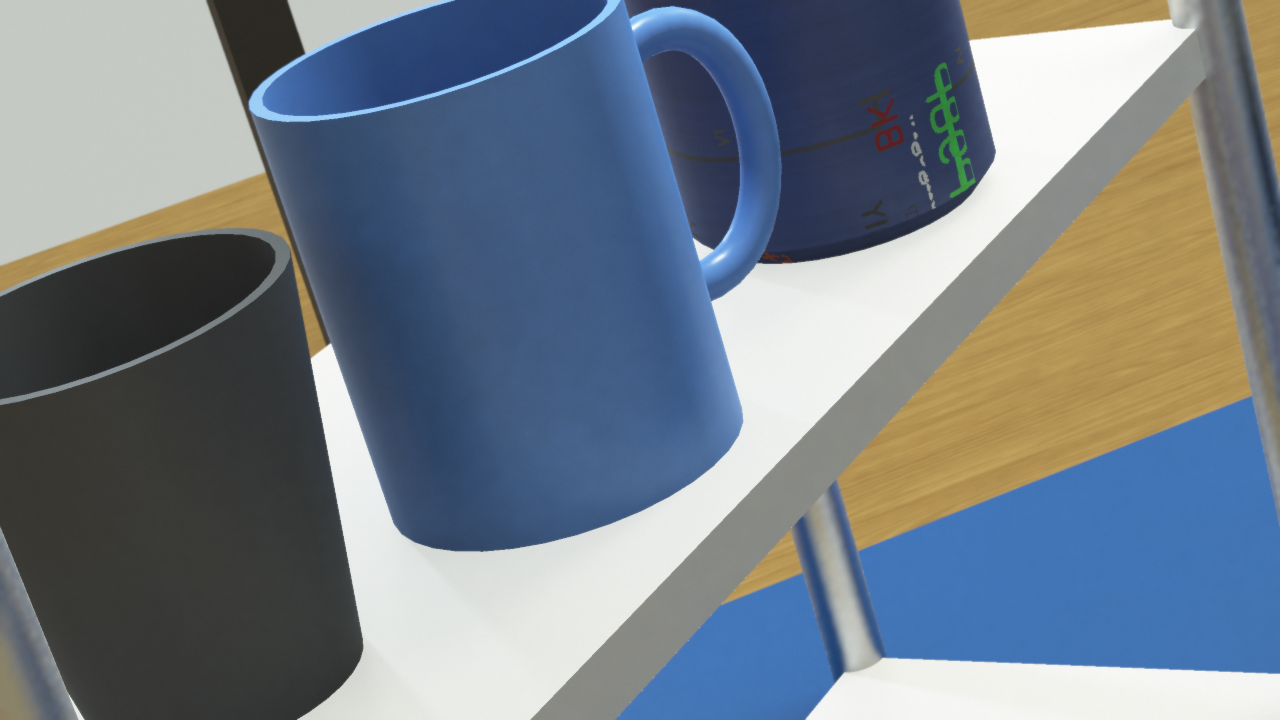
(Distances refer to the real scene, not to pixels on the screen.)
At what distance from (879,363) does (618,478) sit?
0.261 ft

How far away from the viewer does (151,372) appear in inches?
19.46

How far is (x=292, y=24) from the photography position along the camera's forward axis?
12.594 ft

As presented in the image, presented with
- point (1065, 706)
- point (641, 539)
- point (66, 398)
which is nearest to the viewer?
point (66, 398)

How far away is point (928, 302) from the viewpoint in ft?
2.122

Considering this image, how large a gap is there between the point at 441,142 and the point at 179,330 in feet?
0.233

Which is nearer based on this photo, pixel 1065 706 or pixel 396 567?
pixel 396 567

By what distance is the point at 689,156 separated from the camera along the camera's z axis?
69.6 centimetres

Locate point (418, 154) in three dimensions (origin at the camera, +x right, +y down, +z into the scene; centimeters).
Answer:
(-4.5, -4.2, 54.8)

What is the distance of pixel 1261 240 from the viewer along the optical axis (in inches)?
31.77

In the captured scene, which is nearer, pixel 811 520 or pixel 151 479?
pixel 151 479

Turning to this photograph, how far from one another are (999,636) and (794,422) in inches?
16.17

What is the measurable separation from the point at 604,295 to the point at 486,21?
8.8 cm

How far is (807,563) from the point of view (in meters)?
0.954

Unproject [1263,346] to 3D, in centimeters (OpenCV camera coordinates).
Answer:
(19.0, -0.4, 82.1)

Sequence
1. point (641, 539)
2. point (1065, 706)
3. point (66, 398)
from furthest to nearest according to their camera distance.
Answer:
point (1065, 706)
point (641, 539)
point (66, 398)

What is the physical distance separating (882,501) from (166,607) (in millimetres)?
2664

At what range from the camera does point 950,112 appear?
688mm

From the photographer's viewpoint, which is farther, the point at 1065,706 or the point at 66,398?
the point at 1065,706

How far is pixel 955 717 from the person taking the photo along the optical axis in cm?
91.8

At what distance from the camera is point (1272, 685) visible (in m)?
0.881

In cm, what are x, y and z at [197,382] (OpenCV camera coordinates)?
(-8.2, 0.4, 50.0)

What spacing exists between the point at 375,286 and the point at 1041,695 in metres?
0.420
